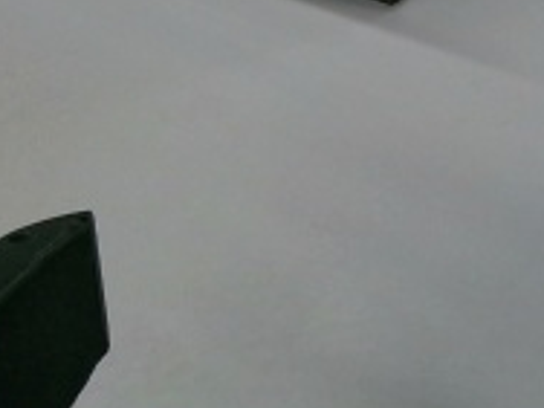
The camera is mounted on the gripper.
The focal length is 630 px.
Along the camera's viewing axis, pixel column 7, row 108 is 21.5 centimetres out.
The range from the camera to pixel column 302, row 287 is 16.2 centimetres.
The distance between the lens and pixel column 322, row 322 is 15.5 centimetres.
